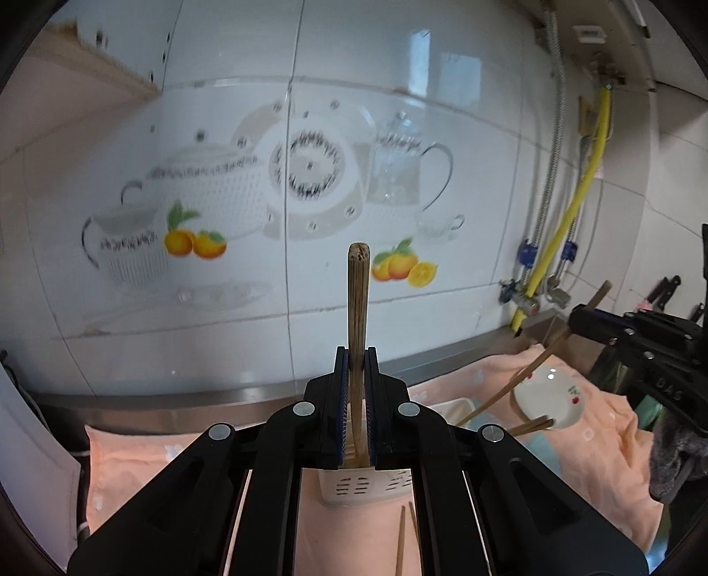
### What's the depth to the surface at x=397, y=339 (inches)? Tell me briefly.
It's 15.5 inches away.

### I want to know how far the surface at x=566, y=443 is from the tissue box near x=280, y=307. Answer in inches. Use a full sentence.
I can't answer that: there isn't a tissue box in the photo.

### What depth would a depth sensor at the camera report for the surface at x=161, y=290 (inches)? Tell me briefly.
9.2 inches.

### Do you see a white slotted plastic utensil holder anywhere?
yep

